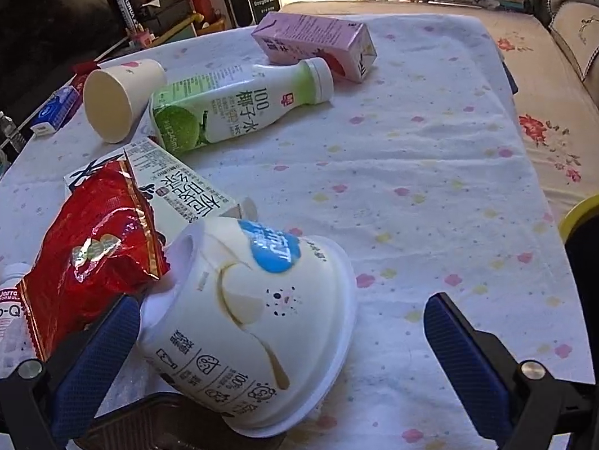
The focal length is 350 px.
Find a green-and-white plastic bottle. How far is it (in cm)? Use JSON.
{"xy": [213, 107], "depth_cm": 25.6}
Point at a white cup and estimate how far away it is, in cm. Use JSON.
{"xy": [115, 92], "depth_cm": 29.4}
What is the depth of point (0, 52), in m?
1.149
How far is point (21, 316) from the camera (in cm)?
15.5
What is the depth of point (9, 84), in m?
1.242
